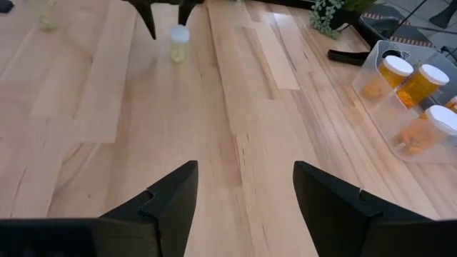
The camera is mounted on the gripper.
Question: The gripper should point straight at the round white cap at x=397, y=65. How far must it move in each in-plane direction? Answer in inches.
Answer: You'd go 10.1 inches right and 1.0 inches up.

Question: Moving forward 20 inches along where it's aimed, does the hand stay short of the round white cap at x=397, y=65? Yes or no?
Answer: no

